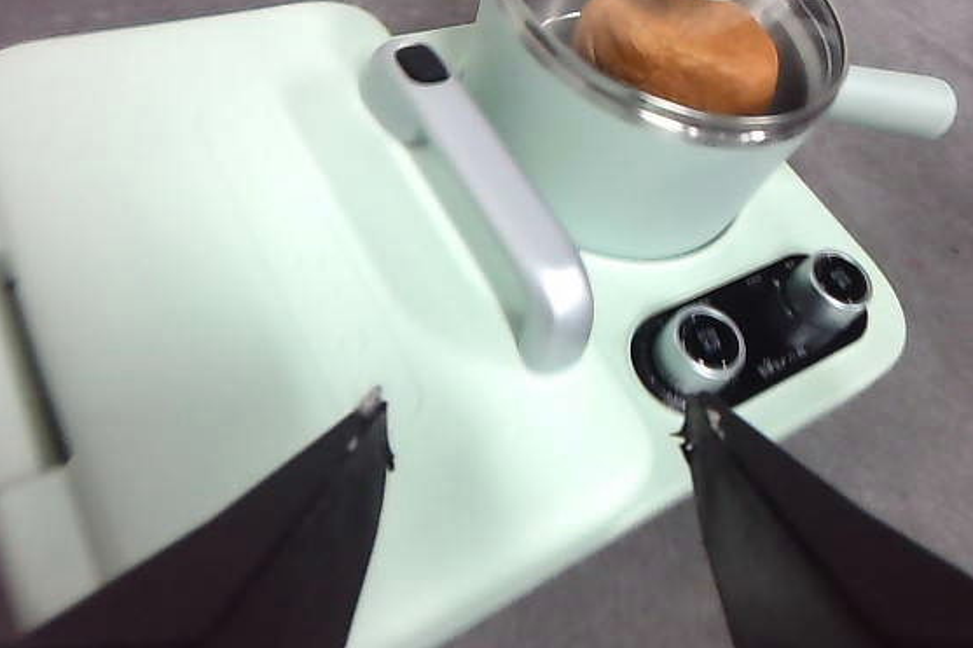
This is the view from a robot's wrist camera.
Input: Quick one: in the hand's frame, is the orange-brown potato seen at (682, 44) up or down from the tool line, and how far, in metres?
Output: up 0.03
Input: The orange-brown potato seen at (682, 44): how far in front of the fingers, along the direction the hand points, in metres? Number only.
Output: 0.23
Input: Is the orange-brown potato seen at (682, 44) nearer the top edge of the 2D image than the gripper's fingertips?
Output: yes
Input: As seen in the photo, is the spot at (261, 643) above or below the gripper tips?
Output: below
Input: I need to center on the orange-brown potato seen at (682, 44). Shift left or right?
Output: right
